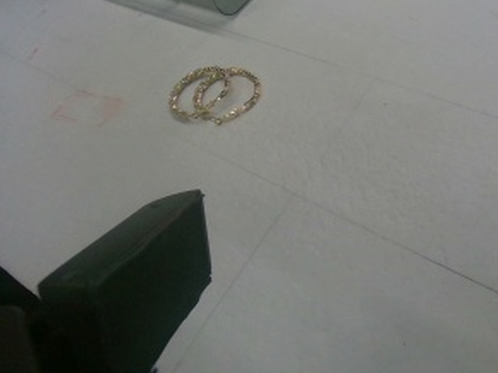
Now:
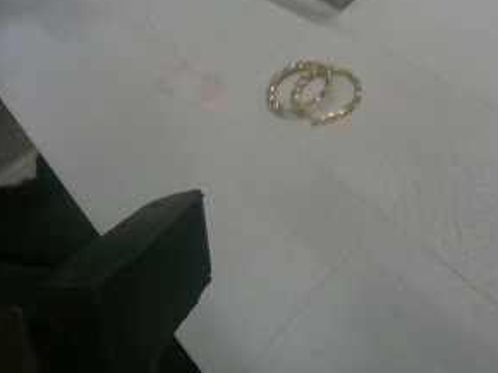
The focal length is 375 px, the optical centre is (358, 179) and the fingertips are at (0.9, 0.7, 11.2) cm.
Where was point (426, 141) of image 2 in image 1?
[325, 120]
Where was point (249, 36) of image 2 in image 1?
[146, 55]
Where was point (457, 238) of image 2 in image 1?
[363, 198]
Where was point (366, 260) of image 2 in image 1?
[283, 235]
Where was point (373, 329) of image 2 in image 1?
[297, 295]
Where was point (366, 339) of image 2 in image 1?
[292, 305]
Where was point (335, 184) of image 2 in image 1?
[245, 173]
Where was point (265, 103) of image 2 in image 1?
[169, 113]
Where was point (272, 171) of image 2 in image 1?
[183, 173]
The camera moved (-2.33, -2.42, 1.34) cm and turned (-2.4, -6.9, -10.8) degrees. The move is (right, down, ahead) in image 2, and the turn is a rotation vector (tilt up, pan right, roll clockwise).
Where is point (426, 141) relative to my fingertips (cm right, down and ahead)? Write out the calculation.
In image 1: (325, 120)
Lens distortion: small
Corrected for the turn = (325, 120) rotated by (2.4, 6.9, 10.8) degrees = (383, 103)
Shift in x = 383 − 426 = -43 px
Pixels from centre = 383 − 358 = 25 px
Depth = (focal length × move right − pixels from centre × move ahead) ÷ shift = (375 × (-2.33) − 25 × 1.34) ÷ (-43) = (-873.75 − 33.5) ÷ (-43) = -907.25 ÷ (-43) = 21.1 cm
Right of the camera = (x − centre x) × depth ÷ focal length = (426 − 358) × 21.1 ÷ 375 = 3.8 cm
Down from the camera = (y − centre y) × depth ÷ focal length = (141 − 179) × 21.1 ÷ 375 = -2.1 cm
From the fingertips = (right, down, depth) − fingertips = (3.8, -2.1, 21.1) − (0.9, 0.7, 11.2) = (2.9, -2.8, 9.9) cm
Would the fingertips close on that exact spot? no
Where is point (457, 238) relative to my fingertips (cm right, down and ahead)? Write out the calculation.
In image 1: (363, 198)
Lens distortion: small
Corrected for the turn = (363, 198) rotated by (2.4, 6.9, 10.8) degrees = (406, 187)
Shift in x = 406 − 457 = -51 px
Pixels from centre = 406 − 358 = 48 px
Depth = (focal length × move right − pixels from centre × move ahead) ÷ shift = (375 × (-2.33) − 48 × 1.34) ÷ (-51) = (-873.75 − 64.32) ÷ (-51) = -938.07 ÷ (-51) = 18.4 cm
Right of the camera = (x − centre x) × depth ÷ focal length = (457 − 358) × 18.4 ÷ 375 = 4.9 cm
Down from the camera = (y − centre y) × depth ÷ focal length = (238 − 179) × 18.4 ÷ 375 = 2.9 cm
From the fingertips = (right, down, depth) − fingertips = (4.9, 2.9, 18.4) − (0.9, 0.7, 11.2) = (4.0, 2.2, 7.2) cm
Would the fingertips close on that exact spot? no
